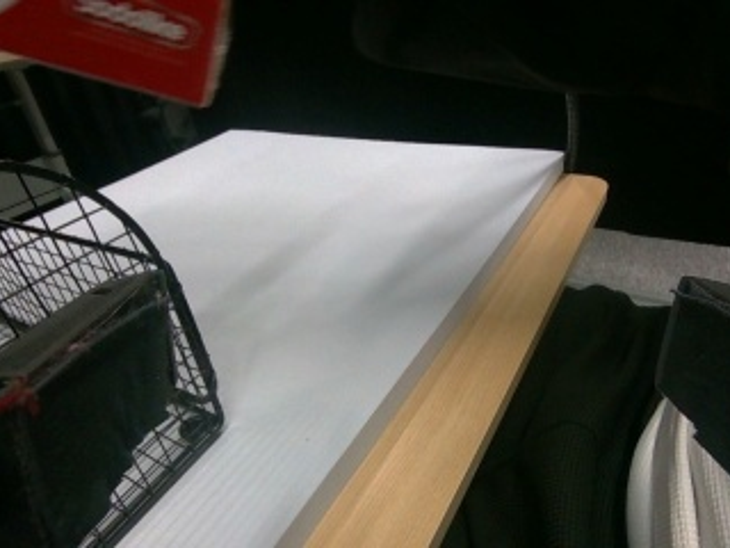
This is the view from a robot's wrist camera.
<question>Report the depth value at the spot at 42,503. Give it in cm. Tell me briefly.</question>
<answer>Roughly 5.9 cm from the viewpoint.</answer>
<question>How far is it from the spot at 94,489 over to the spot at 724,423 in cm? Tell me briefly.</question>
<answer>Best guess: 9.5 cm.</answer>
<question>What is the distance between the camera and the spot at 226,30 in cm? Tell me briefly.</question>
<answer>The spot at 226,30 sits about 22.2 cm away.</answer>
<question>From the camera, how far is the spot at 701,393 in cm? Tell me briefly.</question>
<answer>Its depth is about 8.1 cm.</answer>
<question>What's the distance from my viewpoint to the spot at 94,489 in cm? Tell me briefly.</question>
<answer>That's 6.8 cm.</answer>
